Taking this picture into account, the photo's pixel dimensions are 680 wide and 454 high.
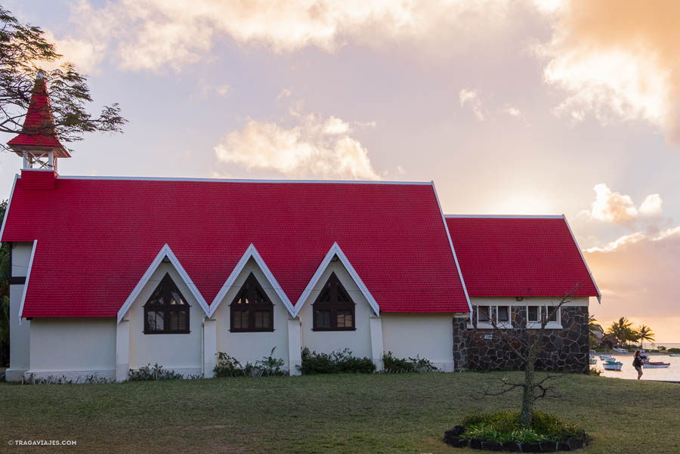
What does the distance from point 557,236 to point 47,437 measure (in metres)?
25.4

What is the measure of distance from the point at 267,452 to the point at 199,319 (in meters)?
15.0

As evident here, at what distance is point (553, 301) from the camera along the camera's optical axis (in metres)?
30.4

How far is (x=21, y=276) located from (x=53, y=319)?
10.5ft

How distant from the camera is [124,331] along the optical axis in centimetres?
2619

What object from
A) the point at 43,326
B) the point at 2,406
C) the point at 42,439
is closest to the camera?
the point at 42,439

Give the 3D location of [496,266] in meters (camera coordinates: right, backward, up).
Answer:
(6.96, -31.22, -1.75)

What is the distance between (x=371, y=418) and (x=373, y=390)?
15.6 feet

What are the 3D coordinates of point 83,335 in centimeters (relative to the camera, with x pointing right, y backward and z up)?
(-972, -2652, -409)

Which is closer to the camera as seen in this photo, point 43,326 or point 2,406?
point 2,406

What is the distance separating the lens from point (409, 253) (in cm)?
3022

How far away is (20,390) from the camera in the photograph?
2219 centimetres

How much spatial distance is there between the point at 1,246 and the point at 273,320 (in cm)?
1276

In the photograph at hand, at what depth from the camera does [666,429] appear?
14.5 meters

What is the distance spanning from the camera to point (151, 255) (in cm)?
2825

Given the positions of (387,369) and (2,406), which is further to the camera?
(387,369)

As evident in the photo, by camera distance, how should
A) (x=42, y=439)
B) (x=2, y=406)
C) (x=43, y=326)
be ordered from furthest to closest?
1. (x=43, y=326)
2. (x=2, y=406)
3. (x=42, y=439)

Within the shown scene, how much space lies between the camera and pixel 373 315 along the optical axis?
27.9m

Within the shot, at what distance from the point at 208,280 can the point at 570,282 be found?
51.7ft

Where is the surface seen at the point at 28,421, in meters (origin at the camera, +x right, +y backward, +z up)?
(-7.22, -16.20, -4.50)

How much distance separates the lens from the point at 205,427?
15.2 m

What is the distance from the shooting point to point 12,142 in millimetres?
30688

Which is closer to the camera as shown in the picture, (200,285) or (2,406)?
(2,406)
